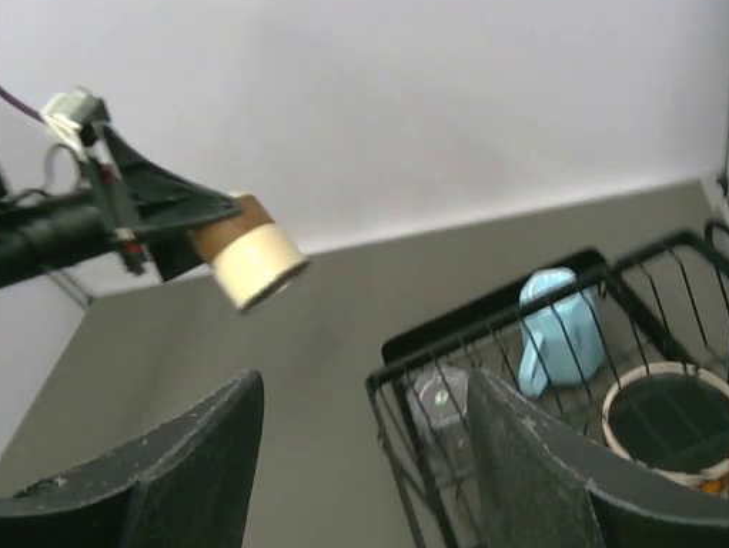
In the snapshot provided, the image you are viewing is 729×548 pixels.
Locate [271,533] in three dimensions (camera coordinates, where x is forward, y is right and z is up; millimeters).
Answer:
(628, -107, -298)

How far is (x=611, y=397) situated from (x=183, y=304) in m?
0.781

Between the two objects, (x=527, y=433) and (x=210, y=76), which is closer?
(x=527, y=433)

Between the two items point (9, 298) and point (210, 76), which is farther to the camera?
point (9, 298)

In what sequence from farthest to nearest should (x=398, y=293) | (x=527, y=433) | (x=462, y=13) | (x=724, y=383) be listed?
(x=398, y=293), (x=462, y=13), (x=724, y=383), (x=527, y=433)

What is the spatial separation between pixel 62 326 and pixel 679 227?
1115 millimetres

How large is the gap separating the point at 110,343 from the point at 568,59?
34.77 inches

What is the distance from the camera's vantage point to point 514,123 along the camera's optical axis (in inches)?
31.15

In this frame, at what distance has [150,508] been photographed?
7.1 centimetres

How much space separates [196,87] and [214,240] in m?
0.459

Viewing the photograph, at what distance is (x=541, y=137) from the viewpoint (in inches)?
31.53

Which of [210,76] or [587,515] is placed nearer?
[587,515]

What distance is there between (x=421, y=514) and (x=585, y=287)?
12.50 inches

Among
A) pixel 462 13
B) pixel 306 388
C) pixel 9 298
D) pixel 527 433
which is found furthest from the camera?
pixel 9 298

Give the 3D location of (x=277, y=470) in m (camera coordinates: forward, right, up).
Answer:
(0.688, -0.108, -0.245)

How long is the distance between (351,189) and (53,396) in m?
0.634

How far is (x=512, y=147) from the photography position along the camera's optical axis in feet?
2.683

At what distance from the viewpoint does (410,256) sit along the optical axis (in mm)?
882

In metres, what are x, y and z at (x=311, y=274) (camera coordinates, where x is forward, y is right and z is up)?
(0.943, -0.088, -0.002)

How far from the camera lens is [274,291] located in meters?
0.460

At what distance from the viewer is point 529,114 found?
780 millimetres

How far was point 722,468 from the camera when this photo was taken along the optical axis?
1.252ft

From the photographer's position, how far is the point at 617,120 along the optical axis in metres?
0.767
